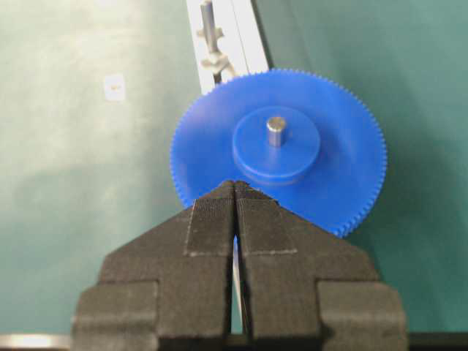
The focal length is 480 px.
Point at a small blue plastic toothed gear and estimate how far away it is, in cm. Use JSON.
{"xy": [325, 175], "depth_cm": 31.1}
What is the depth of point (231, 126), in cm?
33.4
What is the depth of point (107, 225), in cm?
35.6
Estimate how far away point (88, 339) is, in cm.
7.9
